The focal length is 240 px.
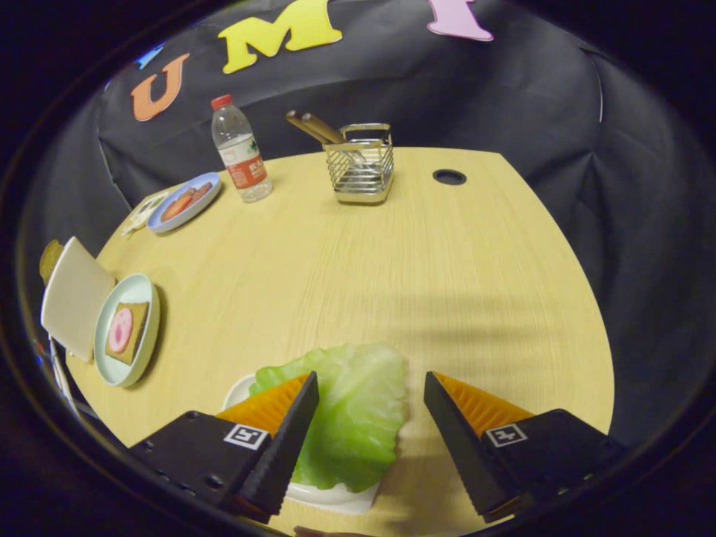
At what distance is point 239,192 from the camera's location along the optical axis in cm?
36.3

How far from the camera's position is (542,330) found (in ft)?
0.542

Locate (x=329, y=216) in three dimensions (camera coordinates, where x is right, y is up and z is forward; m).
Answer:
(-0.040, 0.080, 0.318)

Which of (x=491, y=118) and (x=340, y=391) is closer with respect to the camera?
(x=340, y=391)

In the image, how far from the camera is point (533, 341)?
160 millimetres

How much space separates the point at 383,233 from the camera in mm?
280

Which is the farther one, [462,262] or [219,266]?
[219,266]

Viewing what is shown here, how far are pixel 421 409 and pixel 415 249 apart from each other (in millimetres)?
184

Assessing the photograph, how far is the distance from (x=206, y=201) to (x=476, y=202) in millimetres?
487

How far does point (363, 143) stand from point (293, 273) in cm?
19.5

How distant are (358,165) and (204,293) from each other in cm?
27.6

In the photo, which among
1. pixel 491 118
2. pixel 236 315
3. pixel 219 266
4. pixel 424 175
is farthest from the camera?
pixel 491 118

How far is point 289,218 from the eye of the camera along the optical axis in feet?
1.075

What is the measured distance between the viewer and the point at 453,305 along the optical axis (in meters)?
0.201

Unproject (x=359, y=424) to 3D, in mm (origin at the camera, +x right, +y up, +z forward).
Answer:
(-2, -115, 123)

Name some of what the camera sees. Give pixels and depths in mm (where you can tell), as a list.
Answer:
- small white tray (330, 496)
- wire basket (360, 170)
- wooden table (427, 261): 242 mm
- water bottle (239, 153)
- light green lettuce leaf (353, 410): 131 mm
- brownish bread slice (49, 261)

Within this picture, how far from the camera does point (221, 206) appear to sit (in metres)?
0.397

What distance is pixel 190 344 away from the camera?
205 millimetres
